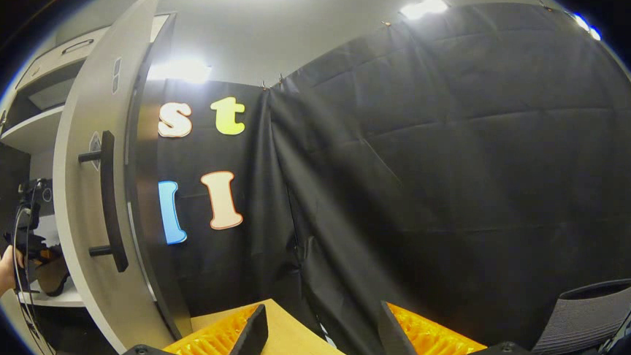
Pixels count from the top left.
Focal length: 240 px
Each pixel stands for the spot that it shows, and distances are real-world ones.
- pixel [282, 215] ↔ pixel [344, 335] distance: 72 cm
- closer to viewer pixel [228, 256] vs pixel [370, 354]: pixel [370, 354]
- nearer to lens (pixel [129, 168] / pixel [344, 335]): pixel [129, 168]
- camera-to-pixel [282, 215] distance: 114 cm
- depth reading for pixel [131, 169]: 30 cm
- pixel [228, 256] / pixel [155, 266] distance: 71 cm
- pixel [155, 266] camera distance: 33 cm
